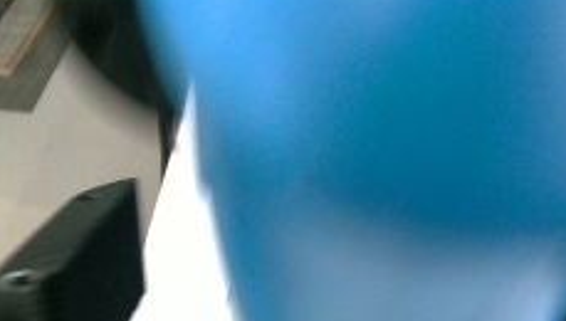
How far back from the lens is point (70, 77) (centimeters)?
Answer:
Around 144.6 centimeters.
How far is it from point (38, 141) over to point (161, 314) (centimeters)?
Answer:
Best guess: 112.8 centimeters.
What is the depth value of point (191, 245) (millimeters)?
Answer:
It's about 351 millimeters away.
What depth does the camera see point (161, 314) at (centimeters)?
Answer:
32.3 centimeters from the camera.
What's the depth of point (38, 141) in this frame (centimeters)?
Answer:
Estimated at 131.2 centimeters.
